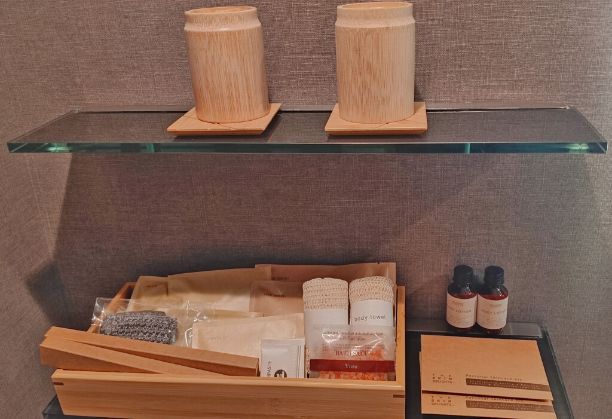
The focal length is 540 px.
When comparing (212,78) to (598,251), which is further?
(598,251)

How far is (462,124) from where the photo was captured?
2.27 feet

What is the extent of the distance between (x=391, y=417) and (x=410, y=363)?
4.8 inches

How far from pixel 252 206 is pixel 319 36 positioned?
0.94ft

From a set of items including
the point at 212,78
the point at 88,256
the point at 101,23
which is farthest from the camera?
the point at 88,256

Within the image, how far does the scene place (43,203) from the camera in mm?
935

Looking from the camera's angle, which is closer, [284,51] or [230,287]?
[284,51]

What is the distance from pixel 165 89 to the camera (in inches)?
31.9

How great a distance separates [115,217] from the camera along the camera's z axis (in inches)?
36.4

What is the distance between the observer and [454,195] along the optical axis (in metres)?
0.82

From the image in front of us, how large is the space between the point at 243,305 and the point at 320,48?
1.41 ft

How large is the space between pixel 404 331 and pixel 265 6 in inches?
20.3

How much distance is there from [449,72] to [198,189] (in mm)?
424

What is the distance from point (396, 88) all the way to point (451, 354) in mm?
422

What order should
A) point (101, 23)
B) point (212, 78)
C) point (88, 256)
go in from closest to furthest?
point (212, 78) → point (101, 23) → point (88, 256)

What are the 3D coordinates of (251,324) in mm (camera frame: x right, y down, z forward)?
(-84, 176, 834)

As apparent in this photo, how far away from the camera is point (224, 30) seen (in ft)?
2.09

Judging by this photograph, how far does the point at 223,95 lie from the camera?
0.67m

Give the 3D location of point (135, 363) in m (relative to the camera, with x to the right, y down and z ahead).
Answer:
(-0.24, 0.21, 0.76)

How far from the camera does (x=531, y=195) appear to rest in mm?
806

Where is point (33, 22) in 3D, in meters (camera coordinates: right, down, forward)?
(-0.40, -0.28, 0.80)

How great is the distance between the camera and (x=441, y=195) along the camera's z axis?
2.70 feet

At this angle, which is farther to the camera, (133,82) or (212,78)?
(133,82)
